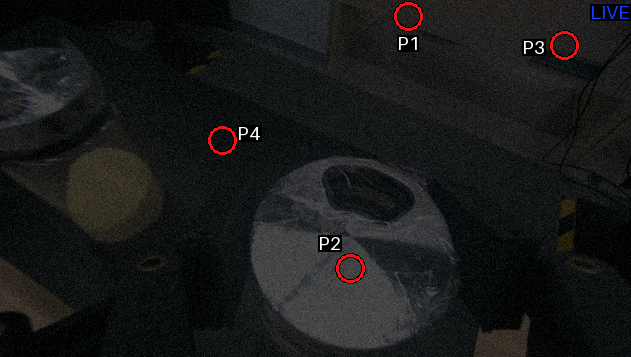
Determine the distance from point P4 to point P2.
26.1cm

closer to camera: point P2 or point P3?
point P2

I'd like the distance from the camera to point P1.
141.1cm

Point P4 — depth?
31.2cm

